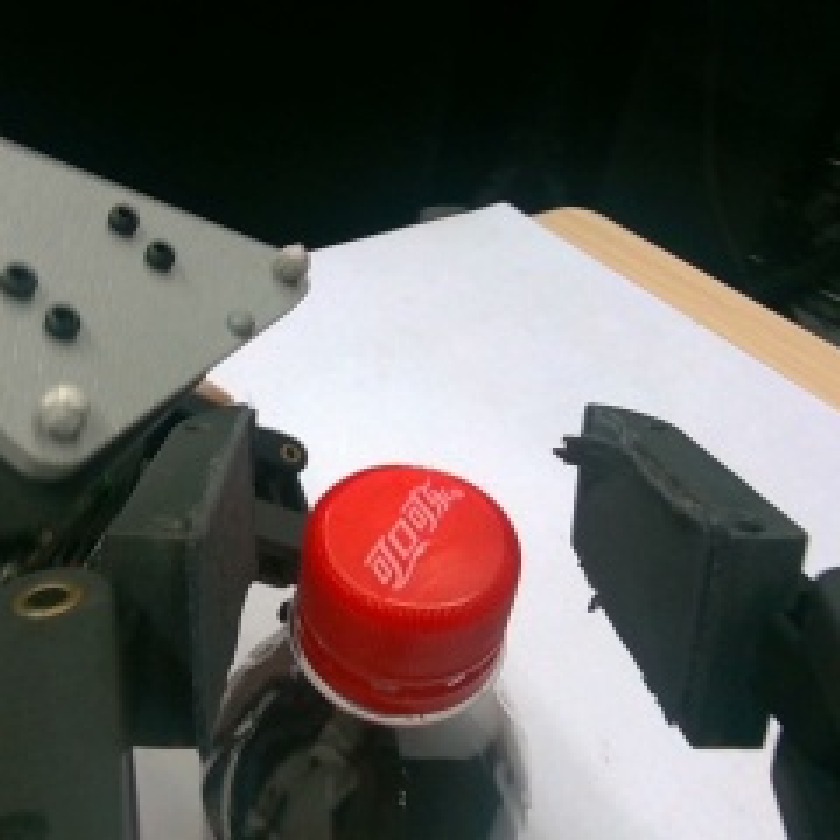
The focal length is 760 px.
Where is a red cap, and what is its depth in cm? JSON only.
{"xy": [407, 565], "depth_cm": 10.5}
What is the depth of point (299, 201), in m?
1.08
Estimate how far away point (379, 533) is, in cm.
10.9
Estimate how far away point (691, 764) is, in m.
0.28
